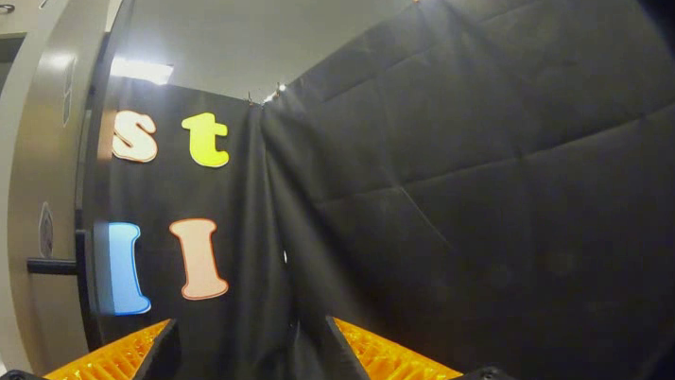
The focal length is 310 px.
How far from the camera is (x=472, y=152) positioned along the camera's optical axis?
25.01 inches

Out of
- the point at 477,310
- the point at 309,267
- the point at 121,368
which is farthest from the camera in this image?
the point at 309,267

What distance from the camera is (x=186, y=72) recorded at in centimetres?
114.8

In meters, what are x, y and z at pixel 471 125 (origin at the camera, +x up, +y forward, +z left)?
(0.163, 0.637, -0.320)

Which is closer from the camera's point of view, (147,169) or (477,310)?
(477,310)

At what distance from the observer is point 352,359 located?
10.5cm

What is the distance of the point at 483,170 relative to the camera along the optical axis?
61.5 centimetres

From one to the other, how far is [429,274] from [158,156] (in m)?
0.883

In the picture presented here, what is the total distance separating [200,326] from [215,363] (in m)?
0.162

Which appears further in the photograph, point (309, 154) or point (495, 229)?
point (309, 154)

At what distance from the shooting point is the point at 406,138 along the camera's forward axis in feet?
2.488

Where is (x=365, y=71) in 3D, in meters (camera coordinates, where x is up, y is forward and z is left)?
(0.407, 0.864, -0.106)

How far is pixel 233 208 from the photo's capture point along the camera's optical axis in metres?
0.985

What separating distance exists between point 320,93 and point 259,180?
42.3 centimetres

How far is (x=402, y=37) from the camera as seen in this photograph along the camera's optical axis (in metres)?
0.774

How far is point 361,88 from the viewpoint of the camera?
87.0 centimetres

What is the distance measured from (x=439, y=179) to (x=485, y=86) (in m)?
0.276

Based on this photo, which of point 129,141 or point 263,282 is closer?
point 129,141

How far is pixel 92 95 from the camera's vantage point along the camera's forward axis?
0.257m

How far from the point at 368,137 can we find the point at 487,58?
1.392ft

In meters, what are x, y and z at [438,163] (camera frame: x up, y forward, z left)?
(0.071, 0.693, -0.245)

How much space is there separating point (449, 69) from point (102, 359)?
0.829 m

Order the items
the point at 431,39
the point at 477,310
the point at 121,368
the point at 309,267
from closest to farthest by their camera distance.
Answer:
1. the point at 121,368
2. the point at 477,310
3. the point at 431,39
4. the point at 309,267
